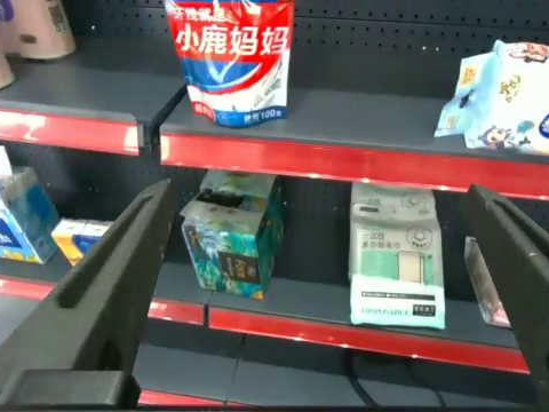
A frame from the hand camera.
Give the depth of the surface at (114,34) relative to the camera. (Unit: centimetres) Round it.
69 centimetres.
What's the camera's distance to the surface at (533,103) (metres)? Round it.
0.37 metres.
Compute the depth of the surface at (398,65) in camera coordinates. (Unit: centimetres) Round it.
59 centimetres.
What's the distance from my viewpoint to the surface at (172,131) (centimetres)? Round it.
46 centimetres.
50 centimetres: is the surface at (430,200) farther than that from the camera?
Yes.
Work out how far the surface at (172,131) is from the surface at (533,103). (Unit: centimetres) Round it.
40 centimetres.
